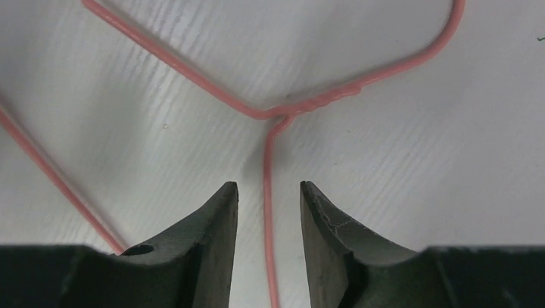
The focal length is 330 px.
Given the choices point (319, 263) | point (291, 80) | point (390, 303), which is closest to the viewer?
point (390, 303)

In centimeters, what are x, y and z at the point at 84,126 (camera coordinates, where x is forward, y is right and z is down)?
(15.5, -9.0, -1.3)

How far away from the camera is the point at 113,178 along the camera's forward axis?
0.540 ft

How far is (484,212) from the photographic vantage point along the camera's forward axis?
0.177 meters

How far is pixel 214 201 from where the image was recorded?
11.5 centimetres

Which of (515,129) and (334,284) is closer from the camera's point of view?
(334,284)

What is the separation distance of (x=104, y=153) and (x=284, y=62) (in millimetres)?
98

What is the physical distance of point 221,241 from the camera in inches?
3.90

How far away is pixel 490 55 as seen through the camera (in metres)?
0.149

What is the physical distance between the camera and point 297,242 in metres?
0.181

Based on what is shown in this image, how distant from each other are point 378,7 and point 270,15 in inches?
1.85

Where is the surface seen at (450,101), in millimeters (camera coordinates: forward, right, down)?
(155, 85, -25)

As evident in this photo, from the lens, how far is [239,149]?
161 millimetres

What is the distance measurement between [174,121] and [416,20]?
11.9 cm

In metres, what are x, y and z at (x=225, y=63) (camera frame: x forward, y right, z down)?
(0.146, -0.021, -0.040)

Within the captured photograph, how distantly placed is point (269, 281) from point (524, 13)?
0.183m

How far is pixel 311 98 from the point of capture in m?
0.153

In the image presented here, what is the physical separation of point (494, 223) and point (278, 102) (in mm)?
138

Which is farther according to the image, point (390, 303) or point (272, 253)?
point (272, 253)

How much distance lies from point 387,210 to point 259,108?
8.8 cm

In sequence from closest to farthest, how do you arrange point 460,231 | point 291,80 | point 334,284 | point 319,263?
point 334,284
point 319,263
point 291,80
point 460,231

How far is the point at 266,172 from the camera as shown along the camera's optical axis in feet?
0.541
